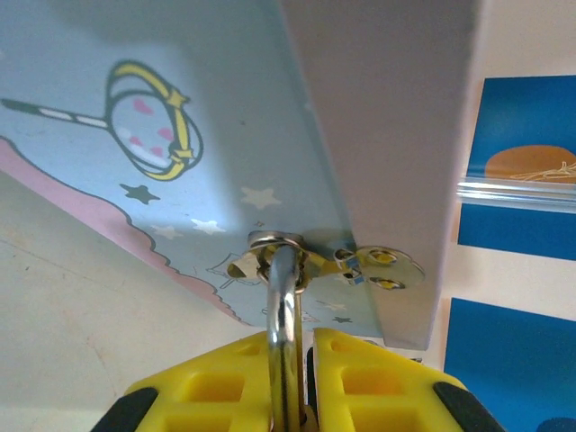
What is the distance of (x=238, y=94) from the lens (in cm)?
5.2

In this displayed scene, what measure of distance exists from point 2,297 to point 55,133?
44 mm

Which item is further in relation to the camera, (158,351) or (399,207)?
(158,351)

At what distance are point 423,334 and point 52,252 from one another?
0.114m

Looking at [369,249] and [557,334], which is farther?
[557,334]

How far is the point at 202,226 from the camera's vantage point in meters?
0.085

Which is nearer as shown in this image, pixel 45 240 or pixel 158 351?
pixel 45 240

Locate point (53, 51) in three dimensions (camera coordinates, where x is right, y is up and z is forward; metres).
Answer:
(-0.033, 0.023, 0.050)

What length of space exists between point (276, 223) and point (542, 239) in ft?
2.499

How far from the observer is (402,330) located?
120 millimetres

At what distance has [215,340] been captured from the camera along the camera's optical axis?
6.52 inches

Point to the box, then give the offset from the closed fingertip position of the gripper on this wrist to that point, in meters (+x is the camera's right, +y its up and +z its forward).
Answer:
[180,108], offset (-0.019, 0.052, -0.038)

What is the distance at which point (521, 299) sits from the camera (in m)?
0.625

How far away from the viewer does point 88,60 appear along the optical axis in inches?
1.98

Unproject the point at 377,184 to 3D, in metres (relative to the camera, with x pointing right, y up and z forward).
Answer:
(0.015, 0.005, 0.061)

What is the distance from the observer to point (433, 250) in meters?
0.074

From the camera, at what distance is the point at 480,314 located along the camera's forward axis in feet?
2.070

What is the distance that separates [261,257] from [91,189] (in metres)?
0.041
